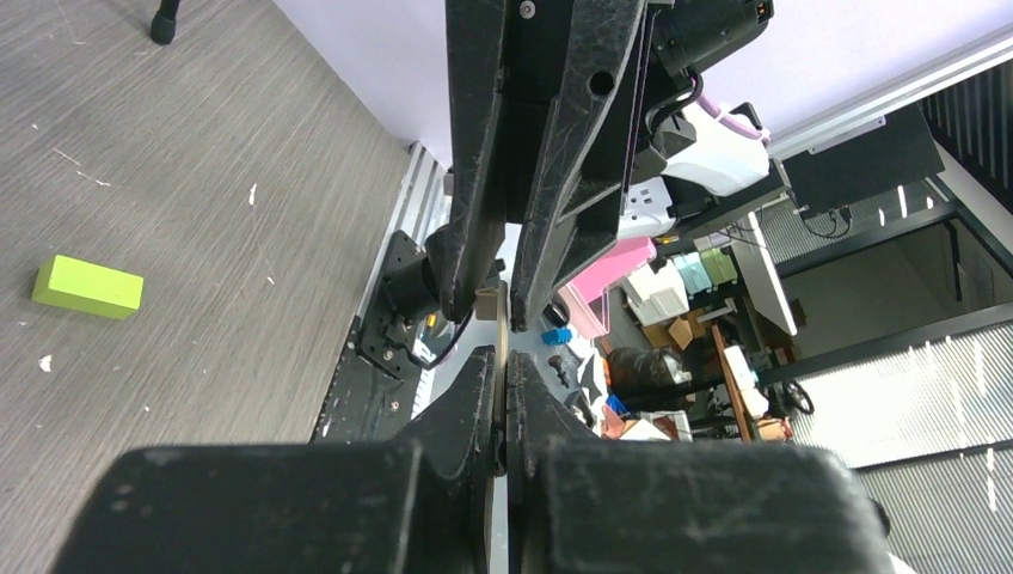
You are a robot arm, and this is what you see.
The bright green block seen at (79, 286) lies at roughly 0.32 metres from the camera.
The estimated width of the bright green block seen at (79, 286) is 0.03 metres.
